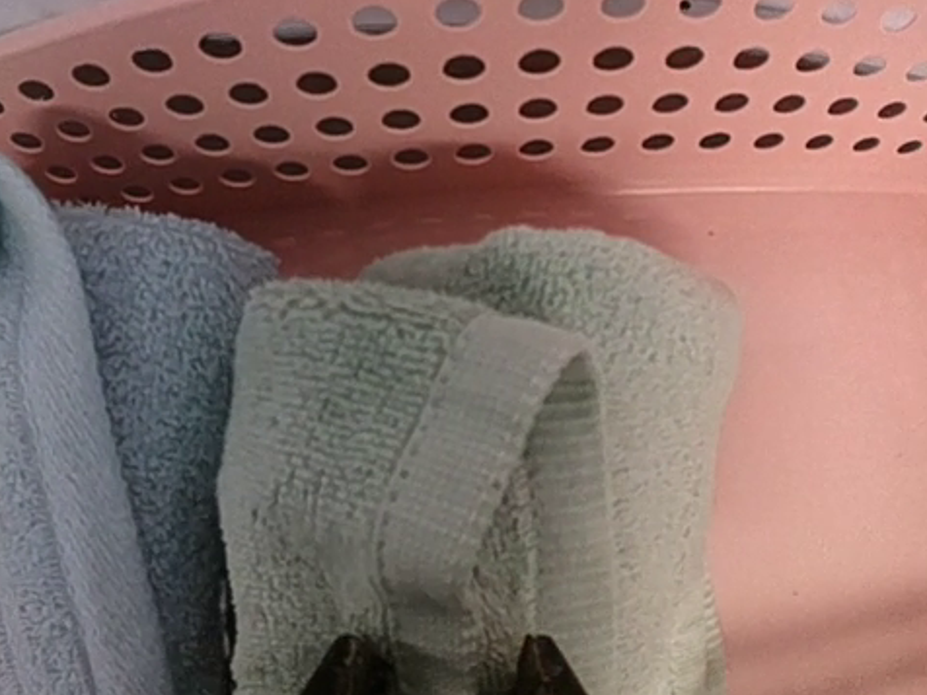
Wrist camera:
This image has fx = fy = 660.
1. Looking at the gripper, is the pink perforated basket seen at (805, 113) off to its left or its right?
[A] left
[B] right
B
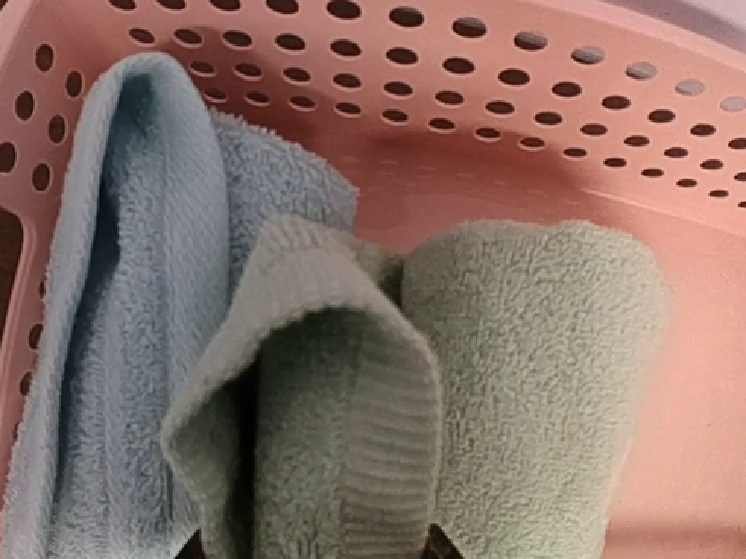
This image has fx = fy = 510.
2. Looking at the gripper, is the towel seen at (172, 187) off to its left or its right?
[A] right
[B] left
B
